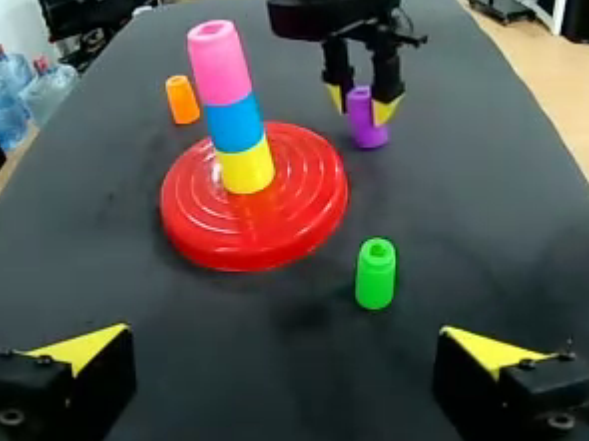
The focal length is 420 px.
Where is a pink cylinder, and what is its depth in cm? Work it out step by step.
Pixel: (216, 52)
Endpoints: (191, 70), (244, 56)
Size in the image = √((244 − 191)² + (70 − 56)²) = 55 px
True size ≈ 3.9 cm
Depth = focal length × true size ÷ size in the image = 420 × 3.9 ÷ 55 = 29.8 cm
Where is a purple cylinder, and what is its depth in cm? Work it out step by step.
Pixel: (372, 136)
Endpoints: (351, 92), (376, 146)
Size in the image = √((376 − 351)² + (146 − 92)²) = 60 px
True size ≈ 6.0 cm
Depth = focal length × true size ÷ size in the image = 420 × 6.0 ÷ 60 = 42.0 cm
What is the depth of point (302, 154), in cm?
39.0
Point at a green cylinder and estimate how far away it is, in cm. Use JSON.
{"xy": [376, 260], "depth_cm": 25.9}
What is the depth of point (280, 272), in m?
0.325
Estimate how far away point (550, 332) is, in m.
0.246
